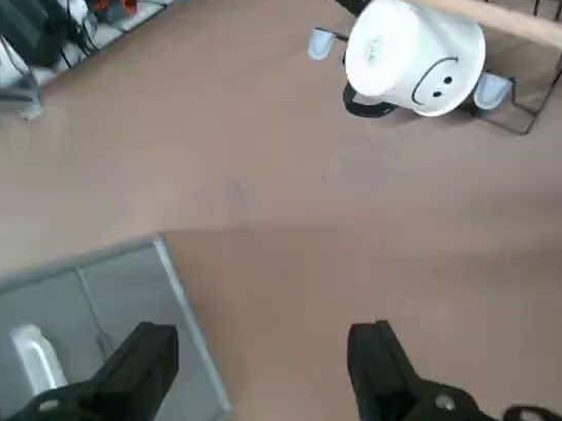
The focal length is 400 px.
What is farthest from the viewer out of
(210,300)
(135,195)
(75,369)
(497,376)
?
(135,195)

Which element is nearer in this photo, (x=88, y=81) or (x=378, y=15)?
(x=378, y=15)

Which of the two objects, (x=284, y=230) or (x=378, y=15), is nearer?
(x=378, y=15)

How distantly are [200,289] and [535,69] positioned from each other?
578 millimetres

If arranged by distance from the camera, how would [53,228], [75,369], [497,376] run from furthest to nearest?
[53,228], [75,369], [497,376]

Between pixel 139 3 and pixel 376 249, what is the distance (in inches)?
21.97

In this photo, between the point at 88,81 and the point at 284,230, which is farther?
the point at 88,81

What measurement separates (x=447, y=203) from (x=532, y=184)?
0.090m

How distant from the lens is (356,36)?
35.5cm

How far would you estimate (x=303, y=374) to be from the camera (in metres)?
0.621

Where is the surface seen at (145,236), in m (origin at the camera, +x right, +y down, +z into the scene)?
(-0.237, 0.046, 0.703)

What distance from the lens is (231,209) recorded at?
0.638 metres

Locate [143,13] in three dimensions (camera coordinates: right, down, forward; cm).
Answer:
(-23.2, -33.1, 66.8)

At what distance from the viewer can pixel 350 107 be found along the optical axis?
406 millimetres

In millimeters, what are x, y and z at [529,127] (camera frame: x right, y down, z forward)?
(263, -88, 411)

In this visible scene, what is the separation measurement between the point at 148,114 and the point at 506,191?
0.568m

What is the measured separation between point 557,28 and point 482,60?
3.07 inches

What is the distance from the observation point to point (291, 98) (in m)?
0.552

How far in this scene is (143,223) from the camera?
75.0 cm

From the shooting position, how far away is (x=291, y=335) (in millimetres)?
619

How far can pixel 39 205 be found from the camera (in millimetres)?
921

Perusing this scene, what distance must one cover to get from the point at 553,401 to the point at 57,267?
2.137ft

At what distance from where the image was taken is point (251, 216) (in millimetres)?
621
